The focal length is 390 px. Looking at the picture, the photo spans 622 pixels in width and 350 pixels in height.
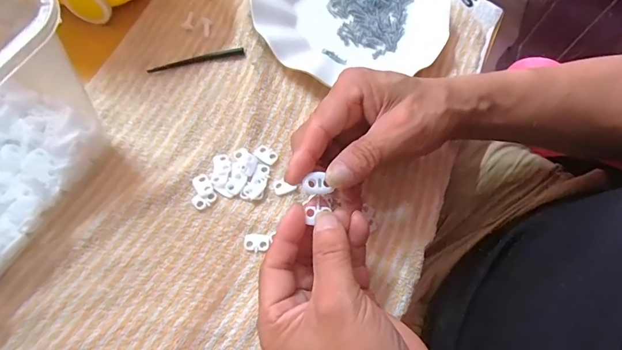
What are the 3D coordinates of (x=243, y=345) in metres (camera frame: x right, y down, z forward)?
(-0.046, 0.118, 0.269)

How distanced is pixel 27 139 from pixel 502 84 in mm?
354

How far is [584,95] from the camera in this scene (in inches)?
11.72

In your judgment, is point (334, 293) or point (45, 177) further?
point (45, 177)

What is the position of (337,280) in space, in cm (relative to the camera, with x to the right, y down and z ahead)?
(1.4, 5.7, 21.1)

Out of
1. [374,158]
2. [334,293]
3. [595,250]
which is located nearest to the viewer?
[334,293]

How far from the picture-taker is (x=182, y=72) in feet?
1.14

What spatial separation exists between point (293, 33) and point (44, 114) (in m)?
0.21

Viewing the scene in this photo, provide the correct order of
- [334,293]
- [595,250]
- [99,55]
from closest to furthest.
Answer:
[334,293]
[595,250]
[99,55]

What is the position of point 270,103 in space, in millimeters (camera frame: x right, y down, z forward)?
(-35, -63, 345)

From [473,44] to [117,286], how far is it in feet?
1.26

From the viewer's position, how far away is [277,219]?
1.000ft

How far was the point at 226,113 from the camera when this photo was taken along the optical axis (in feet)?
1.11

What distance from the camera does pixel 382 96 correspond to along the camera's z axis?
0.26 metres

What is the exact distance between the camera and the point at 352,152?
0.826 feet

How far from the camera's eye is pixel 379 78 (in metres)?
0.26

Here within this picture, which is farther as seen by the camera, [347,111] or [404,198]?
[404,198]

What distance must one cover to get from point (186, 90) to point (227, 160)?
0.261ft

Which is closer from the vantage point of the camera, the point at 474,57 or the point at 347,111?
the point at 347,111

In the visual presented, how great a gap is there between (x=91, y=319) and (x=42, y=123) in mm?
145

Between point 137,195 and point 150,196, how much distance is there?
0.034 ft

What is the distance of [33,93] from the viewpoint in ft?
1.00

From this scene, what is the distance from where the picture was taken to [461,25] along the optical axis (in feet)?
1.30
